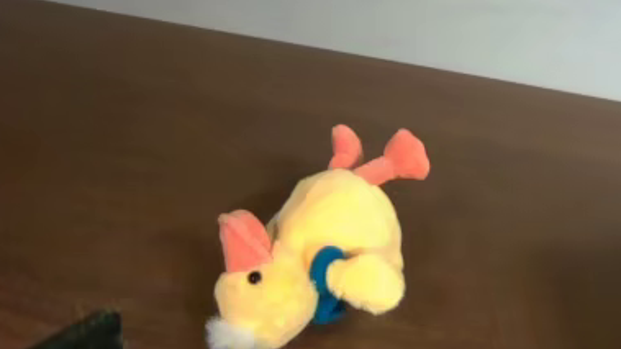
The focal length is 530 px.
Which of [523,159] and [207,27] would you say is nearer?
[523,159]

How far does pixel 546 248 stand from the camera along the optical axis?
355mm

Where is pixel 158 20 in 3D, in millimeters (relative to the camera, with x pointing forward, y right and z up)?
(636, -174, 179)

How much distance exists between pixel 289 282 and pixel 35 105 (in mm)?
307

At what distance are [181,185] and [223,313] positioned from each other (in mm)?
147

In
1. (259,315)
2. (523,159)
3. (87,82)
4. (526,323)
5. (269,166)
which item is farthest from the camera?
(87,82)

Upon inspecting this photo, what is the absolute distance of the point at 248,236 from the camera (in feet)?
0.891

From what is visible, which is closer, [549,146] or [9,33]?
[549,146]

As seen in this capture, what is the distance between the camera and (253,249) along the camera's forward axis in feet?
0.888

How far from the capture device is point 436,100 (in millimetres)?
530

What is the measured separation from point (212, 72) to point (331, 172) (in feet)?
0.908

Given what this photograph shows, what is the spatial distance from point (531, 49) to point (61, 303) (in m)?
0.499

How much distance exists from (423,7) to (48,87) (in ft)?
1.211

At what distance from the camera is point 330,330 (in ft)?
0.960

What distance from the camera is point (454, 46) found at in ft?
1.896

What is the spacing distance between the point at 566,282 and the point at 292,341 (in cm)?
18.0

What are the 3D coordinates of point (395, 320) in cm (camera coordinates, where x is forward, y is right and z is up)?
(30.0, 4.8, -8.2)

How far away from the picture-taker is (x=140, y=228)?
0.350m

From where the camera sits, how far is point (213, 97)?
0.498 meters

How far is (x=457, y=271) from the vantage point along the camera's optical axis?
33.4cm

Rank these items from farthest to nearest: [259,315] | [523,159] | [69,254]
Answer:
[523,159] > [69,254] > [259,315]

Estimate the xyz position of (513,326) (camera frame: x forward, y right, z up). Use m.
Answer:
(0.298, 0.117, -0.088)

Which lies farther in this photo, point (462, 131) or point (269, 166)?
point (462, 131)
